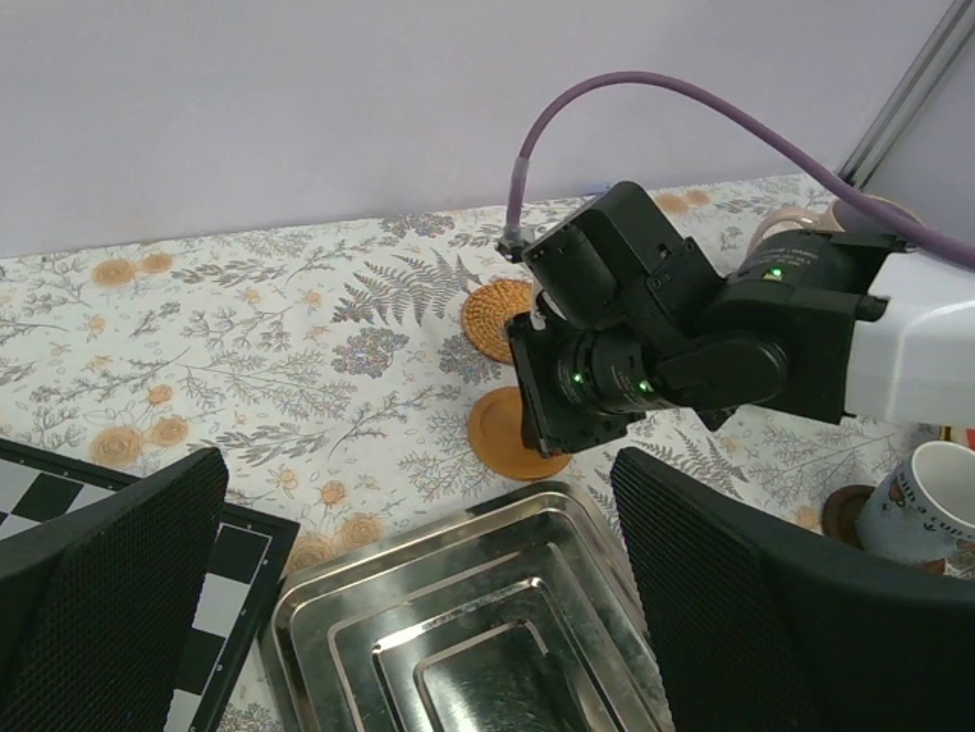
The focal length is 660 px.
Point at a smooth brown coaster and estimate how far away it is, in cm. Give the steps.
Pixel: (501, 450)
Opposite edges: (479, 399), (540, 477)
Size in pixels = sqrt((540 - 479)**2 + (477 - 399)**2) = 99 px
Actual size ~ 8.3 cm
Depth = focal length * actual size / size in pixels = 660 * 8.3 / 99 = 55.3 cm
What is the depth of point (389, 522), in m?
0.487
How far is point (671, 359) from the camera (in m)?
0.310
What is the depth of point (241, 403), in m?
0.542
